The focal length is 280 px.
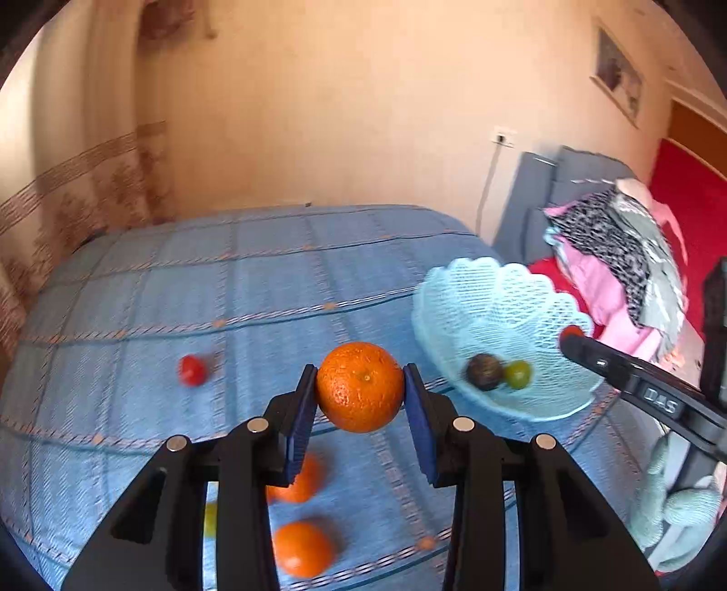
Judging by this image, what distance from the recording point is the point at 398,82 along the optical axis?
87.9cm

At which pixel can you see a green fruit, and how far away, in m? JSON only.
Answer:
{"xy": [518, 374], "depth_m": 0.232}

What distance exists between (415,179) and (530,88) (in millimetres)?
898

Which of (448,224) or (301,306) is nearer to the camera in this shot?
(301,306)

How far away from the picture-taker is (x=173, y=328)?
25.7 centimetres

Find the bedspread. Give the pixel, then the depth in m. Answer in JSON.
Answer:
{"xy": [182, 296], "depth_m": 0.294}

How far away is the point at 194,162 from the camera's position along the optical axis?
868mm

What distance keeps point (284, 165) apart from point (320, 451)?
3.558 ft

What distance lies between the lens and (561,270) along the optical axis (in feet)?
3.889

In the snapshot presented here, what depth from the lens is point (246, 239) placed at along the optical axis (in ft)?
1.347

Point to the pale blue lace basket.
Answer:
(500, 291)

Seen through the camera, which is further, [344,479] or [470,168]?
[470,168]

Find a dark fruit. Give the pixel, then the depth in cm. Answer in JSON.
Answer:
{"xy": [484, 372], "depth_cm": 23.6}

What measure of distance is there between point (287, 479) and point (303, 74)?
1.159 m

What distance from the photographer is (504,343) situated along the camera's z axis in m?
0.292

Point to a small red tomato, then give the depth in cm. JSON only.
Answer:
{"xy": [192, 369], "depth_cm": 20.8}

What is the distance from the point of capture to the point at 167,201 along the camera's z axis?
876mm

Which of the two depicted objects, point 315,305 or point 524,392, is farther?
point 315,305

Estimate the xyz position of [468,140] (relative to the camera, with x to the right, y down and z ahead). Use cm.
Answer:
(52.7, -77.7, 112.5)

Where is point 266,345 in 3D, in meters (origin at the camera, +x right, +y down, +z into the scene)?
(-0.095, 0.045, 0.267)

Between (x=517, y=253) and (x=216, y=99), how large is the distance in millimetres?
1675

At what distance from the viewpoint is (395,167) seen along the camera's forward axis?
114.5 cm
